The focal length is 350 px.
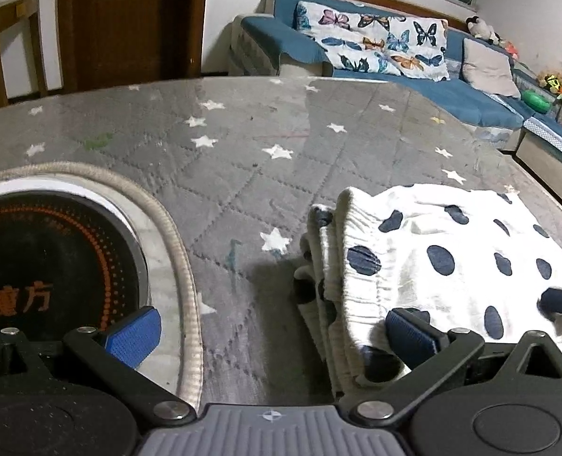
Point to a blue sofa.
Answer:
(434,95)

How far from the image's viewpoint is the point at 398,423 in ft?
0.194

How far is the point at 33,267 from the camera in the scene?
0.190m

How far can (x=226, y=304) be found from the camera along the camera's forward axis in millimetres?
195

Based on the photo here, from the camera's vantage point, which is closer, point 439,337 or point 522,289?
point 439,337

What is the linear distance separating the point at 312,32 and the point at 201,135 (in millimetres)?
1733

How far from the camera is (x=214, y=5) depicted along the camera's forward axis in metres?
1.707

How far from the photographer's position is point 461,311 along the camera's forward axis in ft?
0.533

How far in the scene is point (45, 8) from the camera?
132.1 centimetres

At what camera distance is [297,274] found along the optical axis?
19.7 cm

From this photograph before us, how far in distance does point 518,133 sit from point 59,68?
2.972 meters

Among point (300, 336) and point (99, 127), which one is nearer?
point (300, 336)

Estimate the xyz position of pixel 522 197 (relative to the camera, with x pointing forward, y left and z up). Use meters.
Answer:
(0.345, -0.287, 0.035)

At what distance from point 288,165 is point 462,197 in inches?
6.03

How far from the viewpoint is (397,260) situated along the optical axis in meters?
0.176

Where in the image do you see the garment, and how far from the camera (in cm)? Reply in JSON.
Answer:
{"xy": [450, 262], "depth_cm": 18.1}

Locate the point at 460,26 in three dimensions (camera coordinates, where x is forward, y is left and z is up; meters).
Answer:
(2.496, -1.644, 1.822)

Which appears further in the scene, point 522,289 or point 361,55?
point 361,55

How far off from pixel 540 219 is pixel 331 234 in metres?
0.308
